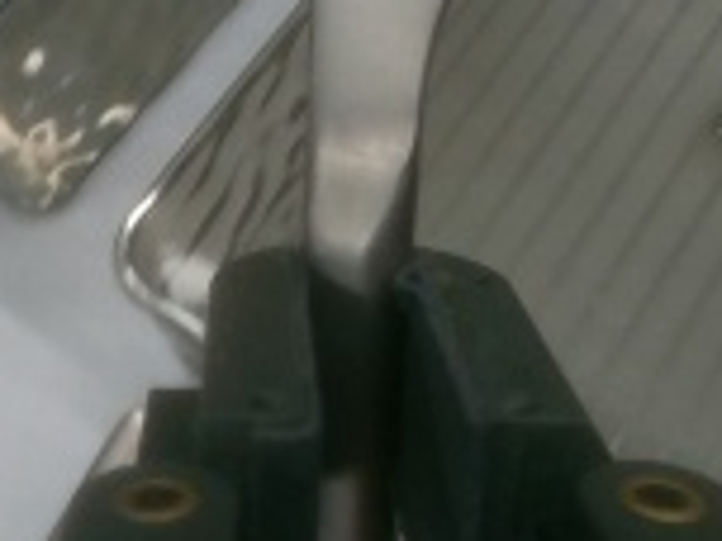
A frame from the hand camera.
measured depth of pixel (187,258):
0.18 m
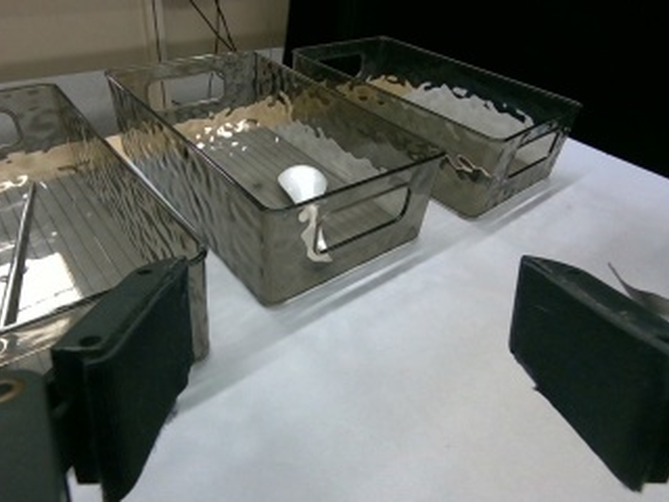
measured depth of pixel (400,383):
0.26 m
